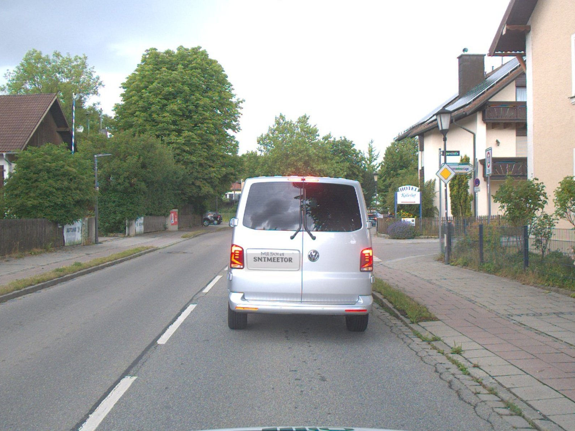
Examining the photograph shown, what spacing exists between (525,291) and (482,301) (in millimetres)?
1386

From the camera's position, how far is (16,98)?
3928cm

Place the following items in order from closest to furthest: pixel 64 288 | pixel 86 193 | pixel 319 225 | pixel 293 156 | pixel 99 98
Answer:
pixel 319 225 < pixel 64 288 < pixel 86 193 < pixel 99 98 < pixel 293 156

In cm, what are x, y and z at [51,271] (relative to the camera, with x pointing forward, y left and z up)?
(1356, 554, -126)

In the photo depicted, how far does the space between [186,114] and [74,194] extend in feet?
84.3

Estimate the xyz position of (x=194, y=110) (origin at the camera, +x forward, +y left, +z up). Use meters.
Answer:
(45.77, 7.36, 7.90)

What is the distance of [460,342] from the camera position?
6.80 m

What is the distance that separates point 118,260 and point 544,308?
12.4m

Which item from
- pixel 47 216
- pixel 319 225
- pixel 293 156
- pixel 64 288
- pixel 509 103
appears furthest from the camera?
pixel 293 156

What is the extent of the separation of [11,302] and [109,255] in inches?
378

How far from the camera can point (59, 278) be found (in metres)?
12.6

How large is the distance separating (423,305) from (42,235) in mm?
14731

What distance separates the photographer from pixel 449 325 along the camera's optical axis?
8.09m

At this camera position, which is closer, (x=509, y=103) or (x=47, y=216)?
(x=47, y=216)

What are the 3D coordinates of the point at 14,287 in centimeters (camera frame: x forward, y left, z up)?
(1062, 503, -127)

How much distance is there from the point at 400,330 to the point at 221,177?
131 ft

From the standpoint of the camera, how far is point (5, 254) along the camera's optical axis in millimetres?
16677

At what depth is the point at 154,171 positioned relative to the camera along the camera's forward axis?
32.9 metres

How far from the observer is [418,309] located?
354 inches

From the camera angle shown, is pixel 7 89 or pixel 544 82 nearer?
pixel 544 82

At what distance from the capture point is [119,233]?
33101mm

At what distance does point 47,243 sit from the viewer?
19.9 meters

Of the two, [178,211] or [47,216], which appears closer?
[47,216]
